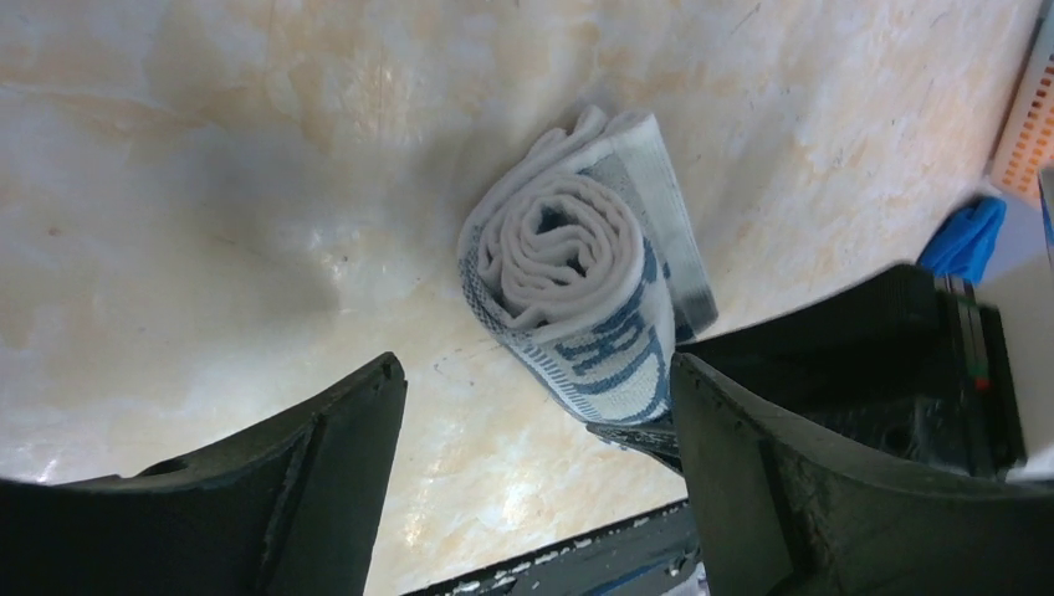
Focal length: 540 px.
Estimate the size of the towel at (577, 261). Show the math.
Actual span ≈ 10.1 cm
Endpoints: (537, 140), (632, 424)
Span in the image = √((632 − 537)² + (424 − 140)²) = 299 px
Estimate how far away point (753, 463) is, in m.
0.093
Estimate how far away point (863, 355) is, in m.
0.171
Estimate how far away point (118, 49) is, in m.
0.104
